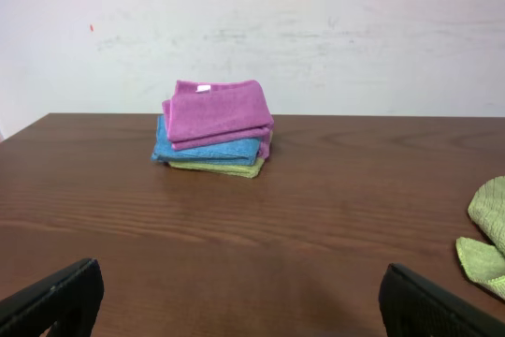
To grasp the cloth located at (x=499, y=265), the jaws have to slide right.
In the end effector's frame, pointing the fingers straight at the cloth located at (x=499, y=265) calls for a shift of 246 millimetres right and 133 millimetres down.
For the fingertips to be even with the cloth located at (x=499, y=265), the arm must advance 144 millimetres.
